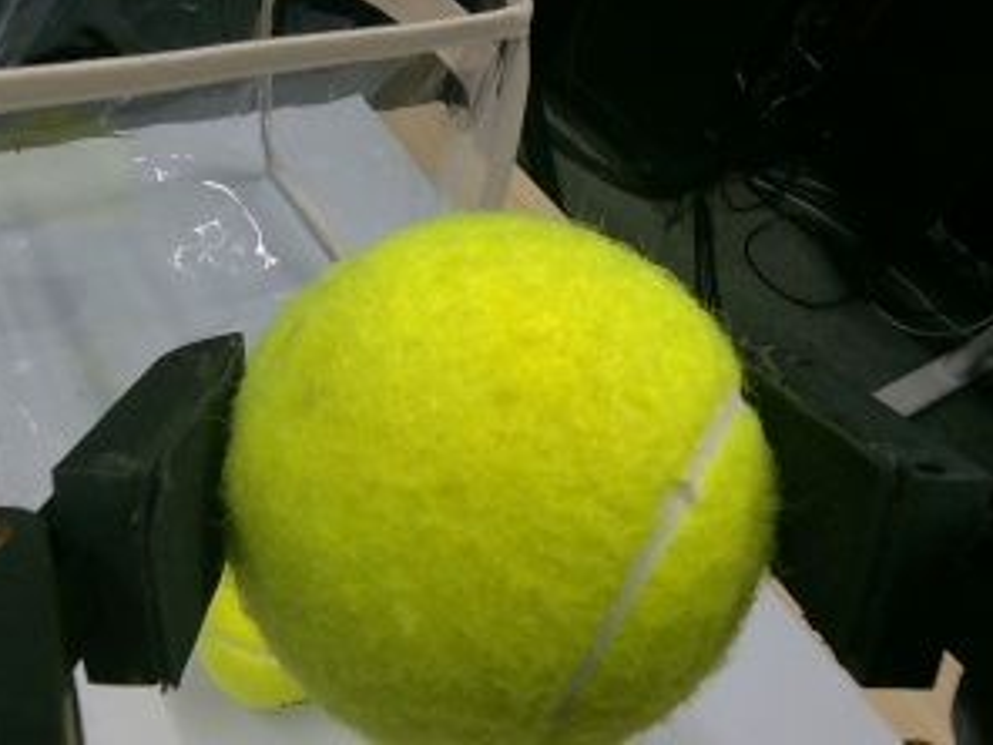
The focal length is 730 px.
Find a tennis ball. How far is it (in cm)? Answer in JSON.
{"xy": [498, 464], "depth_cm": 6.8}
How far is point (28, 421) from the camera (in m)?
0.346
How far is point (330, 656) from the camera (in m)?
0.073
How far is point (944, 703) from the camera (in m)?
0.360
